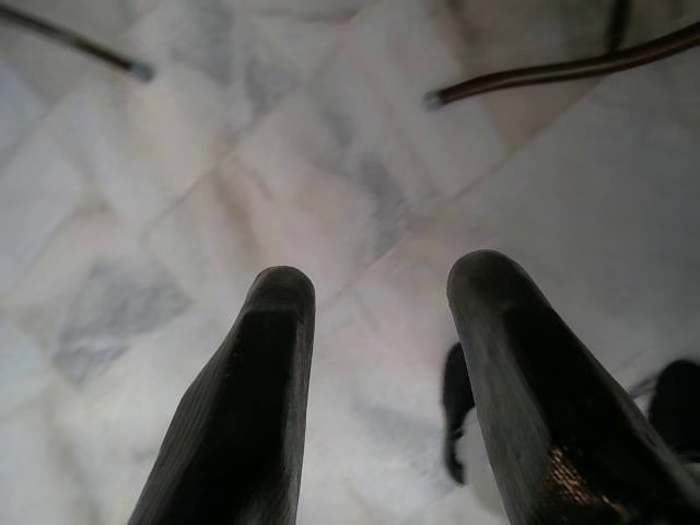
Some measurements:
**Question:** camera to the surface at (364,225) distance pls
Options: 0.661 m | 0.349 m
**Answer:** 0.661 m

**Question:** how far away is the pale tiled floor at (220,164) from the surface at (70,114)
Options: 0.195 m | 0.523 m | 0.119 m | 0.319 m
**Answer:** 0.319 m

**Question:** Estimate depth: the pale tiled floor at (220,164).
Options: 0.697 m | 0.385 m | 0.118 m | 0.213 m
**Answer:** 0.697 m

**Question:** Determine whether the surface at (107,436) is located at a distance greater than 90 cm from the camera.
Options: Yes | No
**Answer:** No

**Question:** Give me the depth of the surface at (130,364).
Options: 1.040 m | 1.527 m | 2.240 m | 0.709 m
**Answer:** 0.709 m

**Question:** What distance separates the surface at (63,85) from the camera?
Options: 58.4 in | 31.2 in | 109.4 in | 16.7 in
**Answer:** 31.2 in

